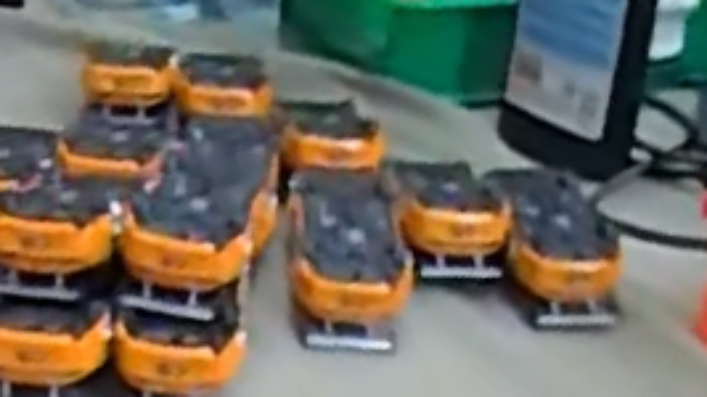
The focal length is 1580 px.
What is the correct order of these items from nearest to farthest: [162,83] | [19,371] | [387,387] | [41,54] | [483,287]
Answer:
[19,371] < [387,387] < [483,287] < [162,83] < [41,54]

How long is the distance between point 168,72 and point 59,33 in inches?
5.95

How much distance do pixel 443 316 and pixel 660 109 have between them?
1.218ft

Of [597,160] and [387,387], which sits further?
[597,160]

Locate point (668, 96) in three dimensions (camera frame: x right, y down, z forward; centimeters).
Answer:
(21.4, -6.9, 107.0)

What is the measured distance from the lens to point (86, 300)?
657 millimetres

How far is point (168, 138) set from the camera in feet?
2.83

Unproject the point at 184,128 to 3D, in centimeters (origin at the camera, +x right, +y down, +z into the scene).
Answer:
(-9.2, -3.8, 85.7)

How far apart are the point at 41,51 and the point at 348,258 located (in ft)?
1.09

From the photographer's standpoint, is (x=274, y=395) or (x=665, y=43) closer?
(x=274, y=395)

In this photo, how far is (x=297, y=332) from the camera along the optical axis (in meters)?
0.75

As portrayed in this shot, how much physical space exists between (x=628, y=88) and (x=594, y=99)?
5.4 cm

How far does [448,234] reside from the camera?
77.8 cm

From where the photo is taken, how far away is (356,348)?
0.74m

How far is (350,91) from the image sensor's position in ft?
3.19

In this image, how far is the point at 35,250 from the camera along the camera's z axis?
2.136 feet

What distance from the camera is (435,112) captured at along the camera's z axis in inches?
38.58

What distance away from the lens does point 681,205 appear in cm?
90.6

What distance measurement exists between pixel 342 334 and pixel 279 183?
10.9 centimetres

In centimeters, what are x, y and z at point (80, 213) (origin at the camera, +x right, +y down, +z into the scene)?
(-11.7, 0.6, 67.9)

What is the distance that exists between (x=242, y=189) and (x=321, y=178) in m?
0.09

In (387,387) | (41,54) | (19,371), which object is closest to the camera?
(19,371)
